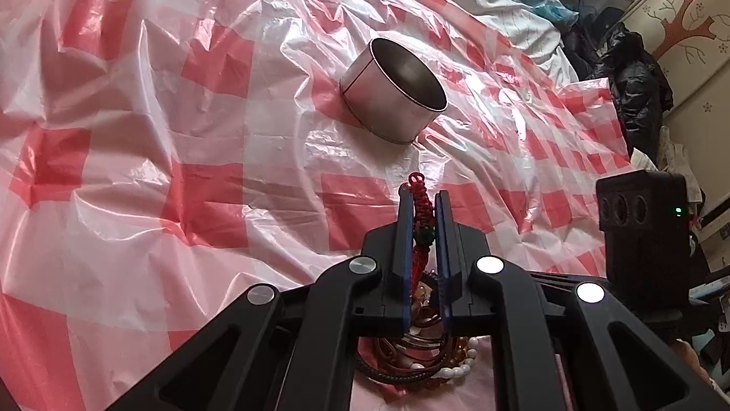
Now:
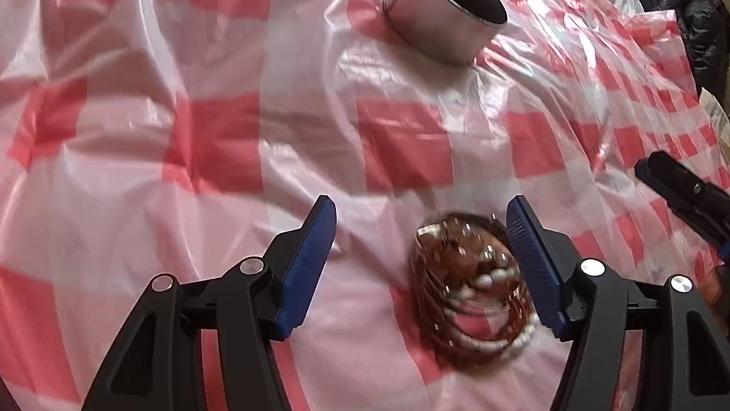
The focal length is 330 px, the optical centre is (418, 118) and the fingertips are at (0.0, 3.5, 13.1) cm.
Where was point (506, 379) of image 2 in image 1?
[453, 401]
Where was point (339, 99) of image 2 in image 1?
[307, 173]
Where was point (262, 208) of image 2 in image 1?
[248, 261]
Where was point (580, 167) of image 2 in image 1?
[508, 229]
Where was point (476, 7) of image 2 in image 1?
[419, 94]
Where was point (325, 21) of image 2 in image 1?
[294, 103]
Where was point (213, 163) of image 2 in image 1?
[203, 221]
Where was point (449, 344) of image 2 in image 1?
[402, 371]
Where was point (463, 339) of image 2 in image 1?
[413, 367]
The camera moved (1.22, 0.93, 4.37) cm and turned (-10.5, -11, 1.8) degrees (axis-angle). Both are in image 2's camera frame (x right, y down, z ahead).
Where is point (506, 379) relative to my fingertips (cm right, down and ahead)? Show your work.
Same point in image 1: (453, 401)
Lens distortion: too large to triangulate
Estimated depth ≈ 13.6 cm
Right of the camera ≈ 4.9 cm
Down from the camera ≈ 14.5 cm
From the fingertips = (right, down, depth) − fingertips = (4.9, 14.5, 13.6) − (0.0, 3.5, 13.1) = (4.9, 11.0, 0.5) cm
If I closed now, would that point be between the fingertips? no
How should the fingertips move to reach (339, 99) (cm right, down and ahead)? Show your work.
Same point in image 1: (307, 173)
Lens distortion: too large to triangulate
Estimated depth ≈ 18.1 cm
Right of the camera = (x − centre x) × depth / focal length = (339 − 418) × 18.1 / 330 = -4.3 cm
Down from the camera = (y − centre y) × depth / focal length = (99 − 118) × 18.1 / 330 = -1.0 cm
From the fingertips = (right, down, depth) − fingertips = (-4.3, -1.0, 18.1) − (0.0, 3.5, 13.1) = (-4.3, -4.5, 5.0) cm
If I closed now, would that point be between the fingertips? no
